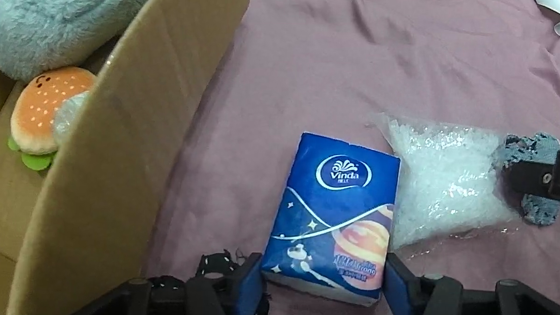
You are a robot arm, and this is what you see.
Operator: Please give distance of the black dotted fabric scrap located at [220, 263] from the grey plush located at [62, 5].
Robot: 0.15 m
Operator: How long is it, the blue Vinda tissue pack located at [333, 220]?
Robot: 0.07 m
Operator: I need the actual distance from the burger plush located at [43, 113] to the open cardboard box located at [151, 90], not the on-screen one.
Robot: 0.08 m
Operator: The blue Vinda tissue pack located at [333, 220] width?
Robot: 0.05 m
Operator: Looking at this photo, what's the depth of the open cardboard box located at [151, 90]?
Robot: 0.11 m
